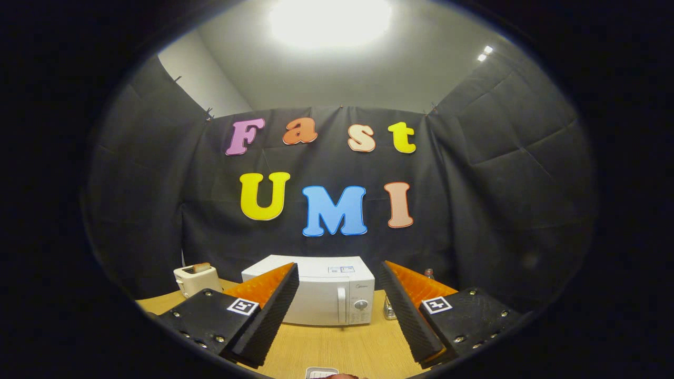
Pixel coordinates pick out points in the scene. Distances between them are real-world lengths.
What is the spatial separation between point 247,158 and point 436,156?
4.007 feet

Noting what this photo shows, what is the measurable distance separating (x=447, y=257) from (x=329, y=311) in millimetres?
765

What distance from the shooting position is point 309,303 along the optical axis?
40.1cm

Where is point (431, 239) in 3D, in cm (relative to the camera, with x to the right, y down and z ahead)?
(52.2, 29.0, 88.0)

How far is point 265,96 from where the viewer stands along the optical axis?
80.26 inches

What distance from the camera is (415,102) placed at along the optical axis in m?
2.072

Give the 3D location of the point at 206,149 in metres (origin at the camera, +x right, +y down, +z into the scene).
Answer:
(-0.945, -0.378, 0.884)

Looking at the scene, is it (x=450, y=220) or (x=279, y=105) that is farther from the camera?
(x=279, y=105)

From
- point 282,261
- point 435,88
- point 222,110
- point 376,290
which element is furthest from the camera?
point 435,88

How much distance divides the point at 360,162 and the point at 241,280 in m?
1.068

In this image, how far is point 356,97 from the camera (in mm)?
2098

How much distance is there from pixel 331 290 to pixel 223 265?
0.760 m

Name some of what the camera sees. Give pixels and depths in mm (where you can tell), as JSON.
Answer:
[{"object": "closed microwave", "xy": [316, 295], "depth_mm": 406}, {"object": "vertical handle", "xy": [342, 305], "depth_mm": 399}, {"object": "table", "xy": [337, 347]}]

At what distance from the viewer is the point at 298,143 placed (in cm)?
100.3

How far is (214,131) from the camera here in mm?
936

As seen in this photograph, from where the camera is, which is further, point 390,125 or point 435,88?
point 435,88

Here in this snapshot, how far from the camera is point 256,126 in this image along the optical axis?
1007 mm

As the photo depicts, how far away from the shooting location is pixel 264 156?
0.964 m
